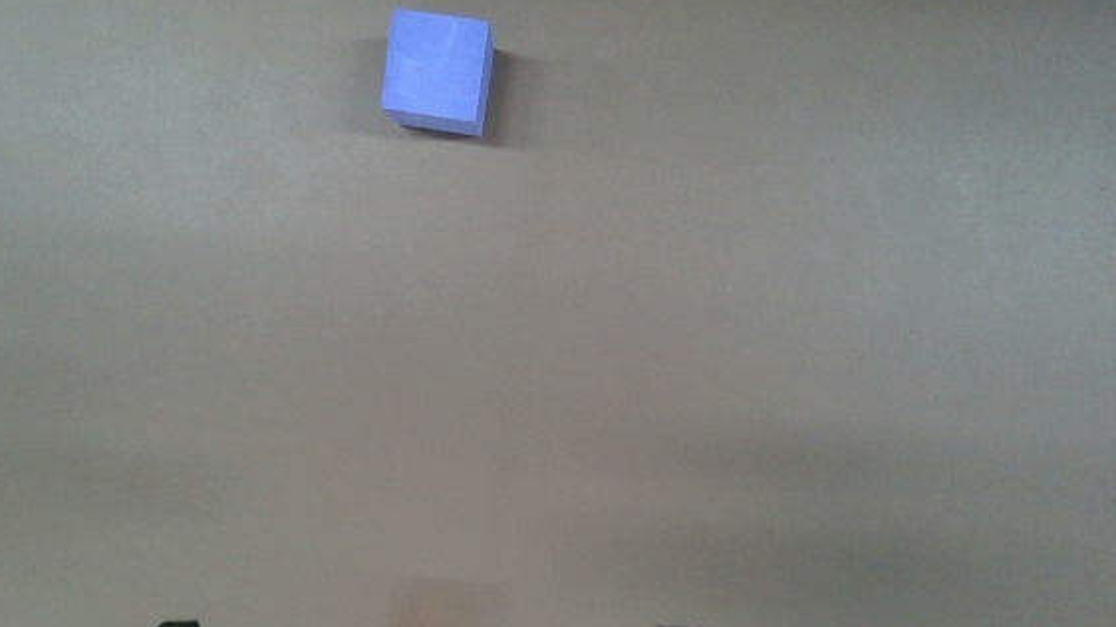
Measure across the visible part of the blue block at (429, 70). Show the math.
Physical size ≈ 6.5 cm
Edges: (385, 65), (490, 79)
Size in the image = √((490 − 385)² + (79 − 65)²) = 106 px
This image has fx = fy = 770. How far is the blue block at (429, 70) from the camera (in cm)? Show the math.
Distance = focal length × physical size ÷ size in the image = 770 × 6.5 ÷ 106 = 47.2 cm
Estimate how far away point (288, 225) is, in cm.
54.6
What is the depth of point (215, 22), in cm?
52.9
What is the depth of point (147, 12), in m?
0.531
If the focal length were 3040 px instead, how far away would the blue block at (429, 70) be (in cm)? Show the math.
Distance = focal length × physical size ÷ size in the image = 3040 × 6.5 ÷ 106 = 186.4 cm
